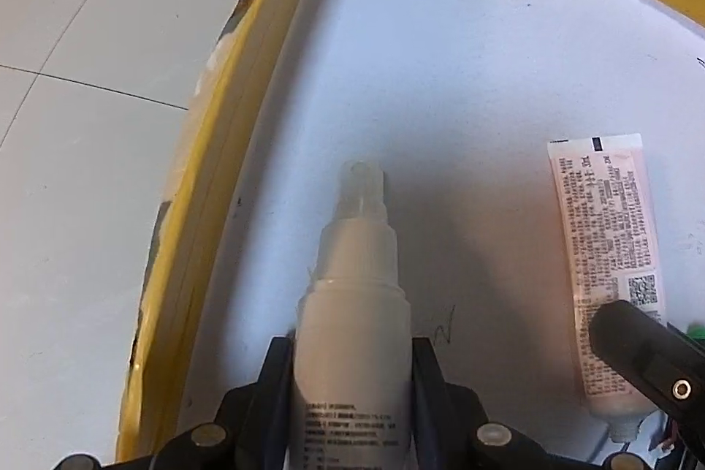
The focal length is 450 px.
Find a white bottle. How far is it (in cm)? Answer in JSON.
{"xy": [352, 352], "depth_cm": 9.8}
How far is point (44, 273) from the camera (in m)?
0.518
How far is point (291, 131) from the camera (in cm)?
13.8
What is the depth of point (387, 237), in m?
0.115
